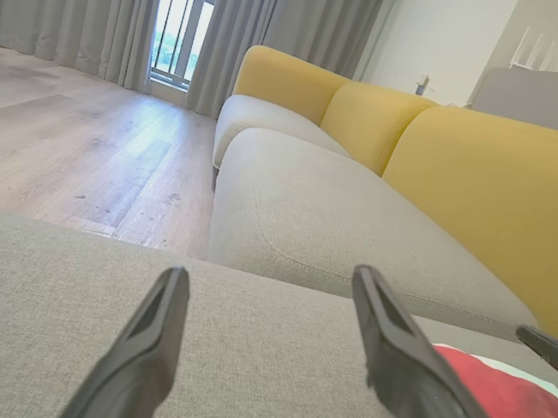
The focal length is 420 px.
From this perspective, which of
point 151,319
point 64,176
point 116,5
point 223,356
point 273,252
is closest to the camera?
point 151,319

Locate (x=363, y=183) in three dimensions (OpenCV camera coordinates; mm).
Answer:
(237, -70, 1198)

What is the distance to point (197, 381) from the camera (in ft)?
0.80

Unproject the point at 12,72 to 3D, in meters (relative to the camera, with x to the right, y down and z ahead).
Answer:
(-1.622, -0.833, 2.546)

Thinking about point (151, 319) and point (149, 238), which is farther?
point (149, 238)

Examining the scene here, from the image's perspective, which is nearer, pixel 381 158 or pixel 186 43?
pixel 381 158

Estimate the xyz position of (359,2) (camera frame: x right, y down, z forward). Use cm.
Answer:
(64.5, -166.5, 353.0)

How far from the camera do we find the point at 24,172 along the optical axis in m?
1.33

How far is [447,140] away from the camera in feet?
4.47

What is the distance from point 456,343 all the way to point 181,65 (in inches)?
145.37

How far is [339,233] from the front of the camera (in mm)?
699

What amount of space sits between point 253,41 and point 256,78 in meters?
0.90

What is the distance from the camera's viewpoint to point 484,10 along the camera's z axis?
2.00m

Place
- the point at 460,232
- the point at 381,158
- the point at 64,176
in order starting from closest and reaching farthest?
the point at 460,232
the point at 64,176
the point at 381,158

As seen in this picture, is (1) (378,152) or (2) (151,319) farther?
(1) (378,152)

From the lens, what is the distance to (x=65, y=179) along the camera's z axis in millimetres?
1401

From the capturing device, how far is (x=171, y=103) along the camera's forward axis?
3552 millimetres

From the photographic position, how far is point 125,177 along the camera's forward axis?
1621 millimetres

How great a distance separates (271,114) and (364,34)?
1983 mm

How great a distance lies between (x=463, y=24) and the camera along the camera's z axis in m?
2.15

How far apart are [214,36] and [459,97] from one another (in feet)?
7.28

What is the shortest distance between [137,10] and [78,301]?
3611 millimetres

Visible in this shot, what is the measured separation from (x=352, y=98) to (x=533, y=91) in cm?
100.7
